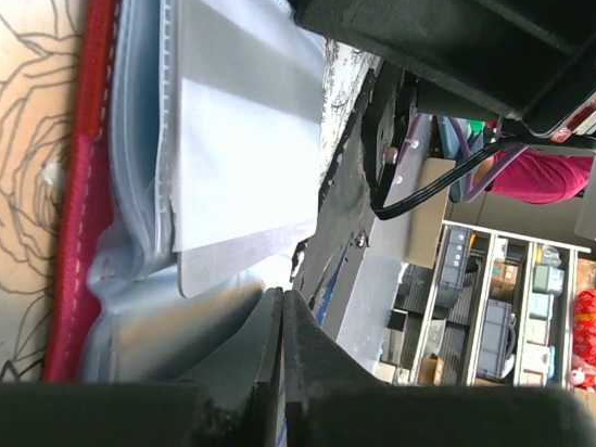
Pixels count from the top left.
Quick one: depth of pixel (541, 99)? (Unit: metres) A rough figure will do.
~0.15 m
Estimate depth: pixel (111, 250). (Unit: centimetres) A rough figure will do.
~8 cm
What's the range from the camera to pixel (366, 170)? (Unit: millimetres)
~277 mm
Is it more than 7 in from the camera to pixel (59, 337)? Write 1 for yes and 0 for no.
0
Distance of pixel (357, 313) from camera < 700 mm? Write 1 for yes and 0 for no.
1
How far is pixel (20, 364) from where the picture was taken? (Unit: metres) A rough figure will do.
~0.07 m
